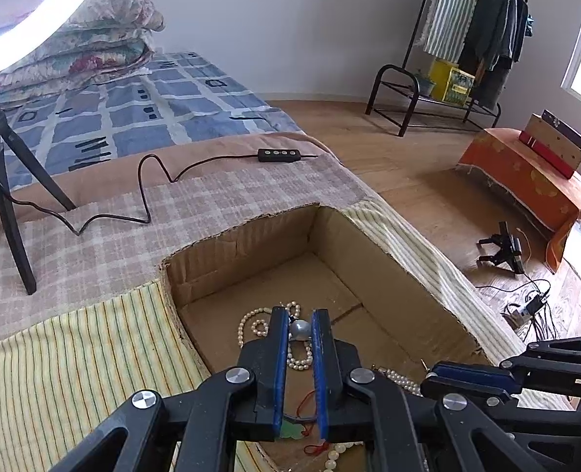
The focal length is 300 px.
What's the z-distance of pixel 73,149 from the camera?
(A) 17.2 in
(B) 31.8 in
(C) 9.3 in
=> A
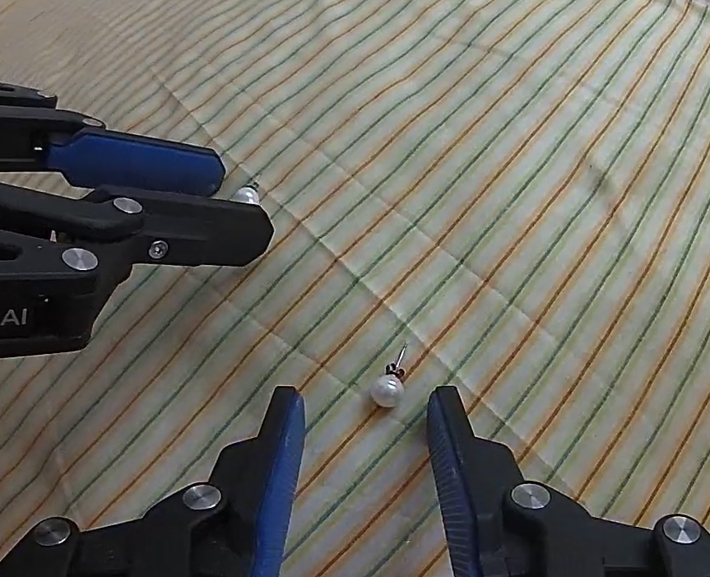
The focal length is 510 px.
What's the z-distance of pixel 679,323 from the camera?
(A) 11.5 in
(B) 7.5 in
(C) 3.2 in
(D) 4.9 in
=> D
